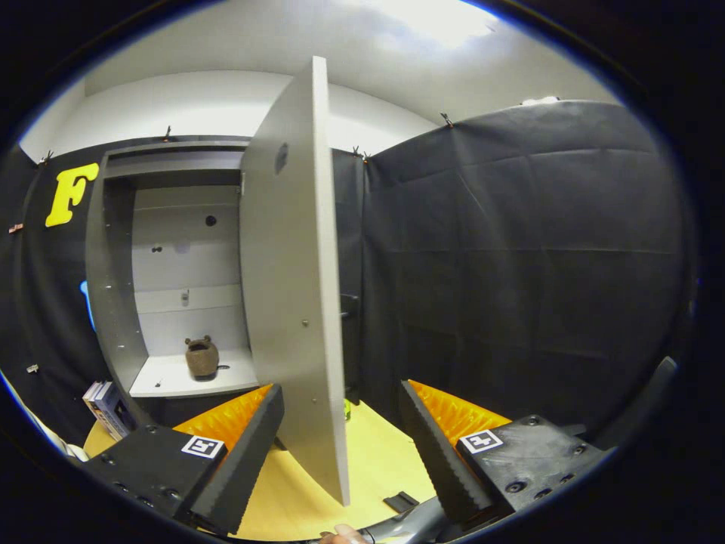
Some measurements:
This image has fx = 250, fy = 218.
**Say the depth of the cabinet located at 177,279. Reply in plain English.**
The cabinet located at 177,279 has a depth from the camera of 23.9 inches.

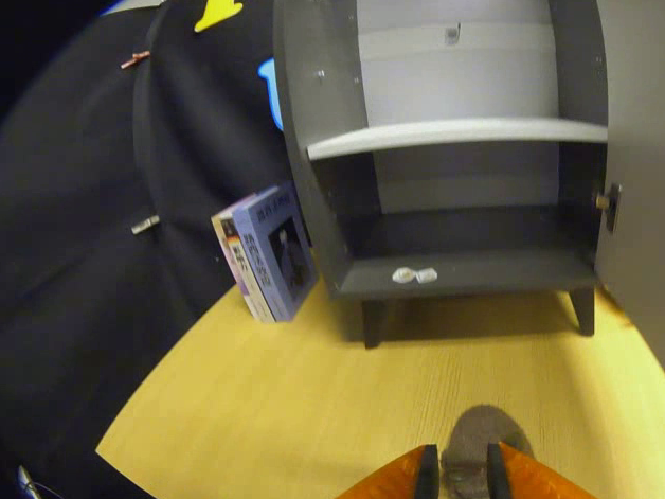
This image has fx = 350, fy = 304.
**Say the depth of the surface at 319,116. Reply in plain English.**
The surface at 319,116 has a depth from the camera of 16.9 inches.

